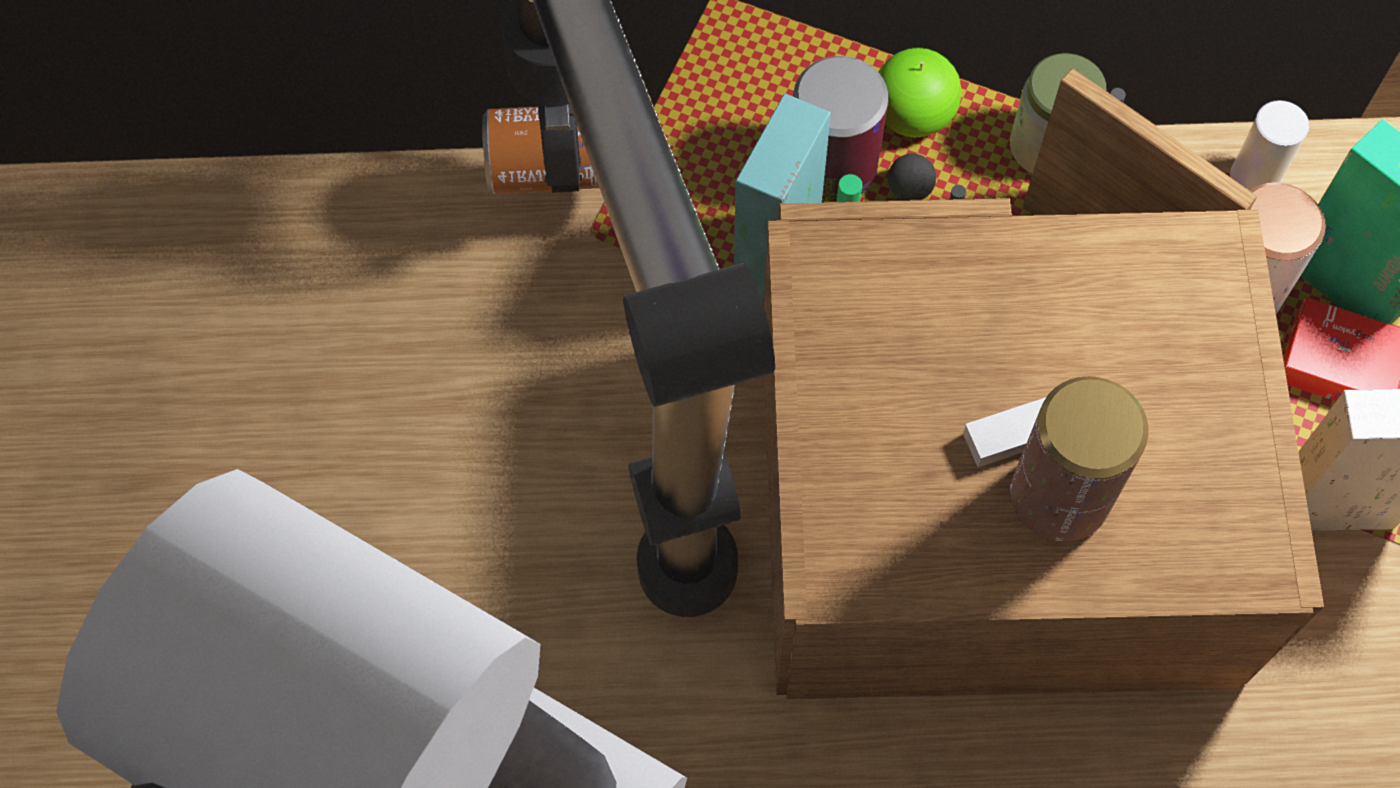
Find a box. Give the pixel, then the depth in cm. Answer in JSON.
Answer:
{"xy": [1340, 352], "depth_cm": 142.5}

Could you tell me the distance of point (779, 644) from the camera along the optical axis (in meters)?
1.271

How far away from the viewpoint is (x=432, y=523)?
1.407 m

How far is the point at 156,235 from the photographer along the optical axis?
151.2 cm

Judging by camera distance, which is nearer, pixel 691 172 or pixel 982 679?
pixel 982 679

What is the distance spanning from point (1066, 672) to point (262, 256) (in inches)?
28.32

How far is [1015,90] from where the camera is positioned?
2064mm

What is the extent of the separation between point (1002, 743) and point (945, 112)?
0.510m

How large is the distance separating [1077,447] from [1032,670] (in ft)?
0.838

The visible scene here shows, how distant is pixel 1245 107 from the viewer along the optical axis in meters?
2.113

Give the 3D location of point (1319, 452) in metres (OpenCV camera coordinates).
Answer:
(0.437, 0.041, 1.296)

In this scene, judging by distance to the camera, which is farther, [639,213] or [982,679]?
[982,679]

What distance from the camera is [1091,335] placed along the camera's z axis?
4.122 feet

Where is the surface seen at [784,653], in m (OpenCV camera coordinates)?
(0.057, 0.176, 1.249)

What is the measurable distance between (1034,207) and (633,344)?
0.655 m

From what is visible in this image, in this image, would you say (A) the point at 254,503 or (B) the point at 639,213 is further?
(B) the point at 639,213

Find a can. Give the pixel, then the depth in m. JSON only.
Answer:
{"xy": [1078, 458], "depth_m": 1.088}

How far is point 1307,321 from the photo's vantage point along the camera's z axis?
4.711 ft

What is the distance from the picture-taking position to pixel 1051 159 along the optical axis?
56.20 inches
